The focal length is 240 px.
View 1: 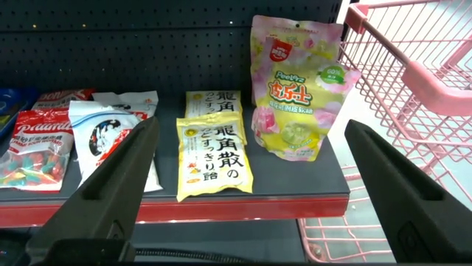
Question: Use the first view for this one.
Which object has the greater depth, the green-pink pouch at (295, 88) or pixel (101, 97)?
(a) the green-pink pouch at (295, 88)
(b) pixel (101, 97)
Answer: (b)

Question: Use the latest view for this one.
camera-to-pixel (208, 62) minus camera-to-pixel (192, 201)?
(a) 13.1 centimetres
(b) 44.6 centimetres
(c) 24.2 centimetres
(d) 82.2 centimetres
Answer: (a)

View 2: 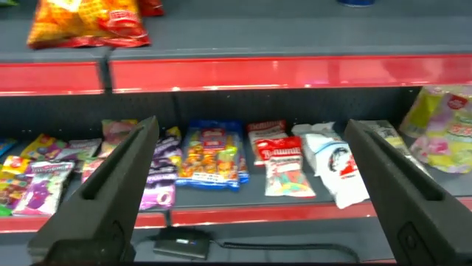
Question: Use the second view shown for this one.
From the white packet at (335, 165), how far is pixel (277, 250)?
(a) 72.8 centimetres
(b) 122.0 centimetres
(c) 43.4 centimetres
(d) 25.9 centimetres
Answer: (c)

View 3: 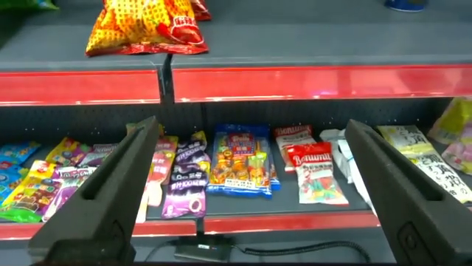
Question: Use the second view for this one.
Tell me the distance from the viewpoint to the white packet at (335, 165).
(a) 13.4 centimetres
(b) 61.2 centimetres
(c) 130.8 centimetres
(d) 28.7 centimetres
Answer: (b)

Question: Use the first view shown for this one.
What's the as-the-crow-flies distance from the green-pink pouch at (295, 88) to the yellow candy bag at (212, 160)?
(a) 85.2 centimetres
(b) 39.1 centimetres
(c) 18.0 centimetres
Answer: (c)

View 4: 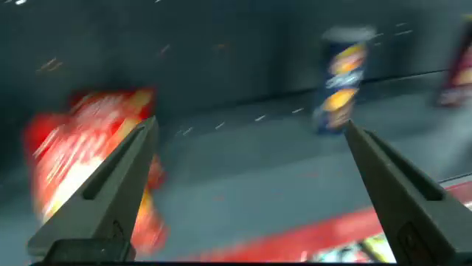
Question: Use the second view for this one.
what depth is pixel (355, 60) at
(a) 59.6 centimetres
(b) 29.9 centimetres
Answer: (b)

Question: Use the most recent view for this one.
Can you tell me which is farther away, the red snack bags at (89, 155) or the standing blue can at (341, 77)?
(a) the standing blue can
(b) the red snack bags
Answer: (a)

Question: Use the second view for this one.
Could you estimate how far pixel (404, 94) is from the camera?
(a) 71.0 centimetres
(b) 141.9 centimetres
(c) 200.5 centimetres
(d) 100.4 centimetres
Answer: (a)

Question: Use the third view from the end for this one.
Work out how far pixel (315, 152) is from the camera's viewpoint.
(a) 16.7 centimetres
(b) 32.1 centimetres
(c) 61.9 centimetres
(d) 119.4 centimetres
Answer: (c)

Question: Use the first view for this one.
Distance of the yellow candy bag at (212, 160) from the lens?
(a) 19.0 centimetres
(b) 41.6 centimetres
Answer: (b)

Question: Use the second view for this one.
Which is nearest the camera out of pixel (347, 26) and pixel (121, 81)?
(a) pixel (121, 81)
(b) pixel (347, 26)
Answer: (a)

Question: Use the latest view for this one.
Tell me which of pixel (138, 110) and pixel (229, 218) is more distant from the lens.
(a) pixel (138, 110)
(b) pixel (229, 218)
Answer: (a)

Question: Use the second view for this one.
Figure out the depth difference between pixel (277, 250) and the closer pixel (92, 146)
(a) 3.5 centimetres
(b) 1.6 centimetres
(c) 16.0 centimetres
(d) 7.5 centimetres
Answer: (c)

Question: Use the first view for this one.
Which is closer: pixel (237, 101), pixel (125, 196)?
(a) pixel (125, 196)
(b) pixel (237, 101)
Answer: (a)

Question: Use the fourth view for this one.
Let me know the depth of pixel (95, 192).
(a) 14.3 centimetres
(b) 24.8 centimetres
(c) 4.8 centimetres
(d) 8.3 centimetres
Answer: (d)

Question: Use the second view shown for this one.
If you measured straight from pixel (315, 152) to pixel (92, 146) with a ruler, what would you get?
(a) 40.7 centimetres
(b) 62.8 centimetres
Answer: (b)

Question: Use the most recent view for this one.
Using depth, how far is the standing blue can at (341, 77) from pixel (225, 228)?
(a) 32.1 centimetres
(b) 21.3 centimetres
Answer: (a)

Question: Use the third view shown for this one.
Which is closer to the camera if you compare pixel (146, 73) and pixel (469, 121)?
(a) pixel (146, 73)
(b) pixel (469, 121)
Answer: (a)

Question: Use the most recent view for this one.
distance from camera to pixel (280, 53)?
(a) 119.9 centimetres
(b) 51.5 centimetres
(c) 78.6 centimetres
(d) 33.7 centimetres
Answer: (b)

